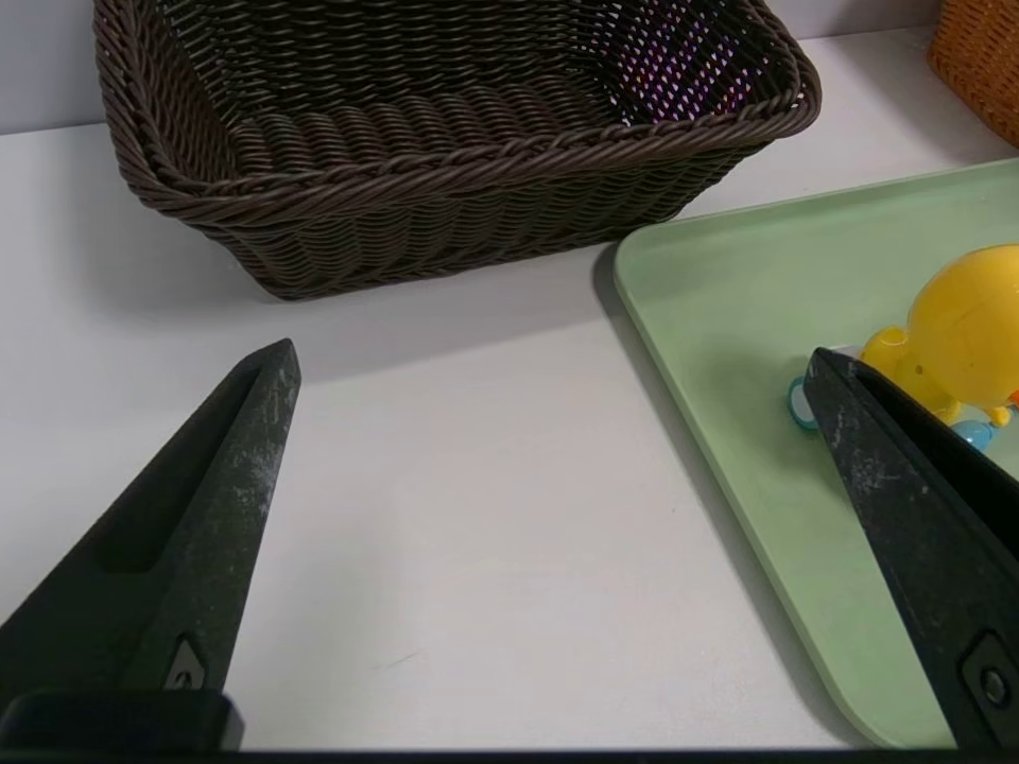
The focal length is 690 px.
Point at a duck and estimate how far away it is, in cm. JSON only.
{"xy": [991, 323], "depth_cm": 22.6}
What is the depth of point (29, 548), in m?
0.267
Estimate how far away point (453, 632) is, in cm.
26.3
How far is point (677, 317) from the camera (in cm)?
35.2
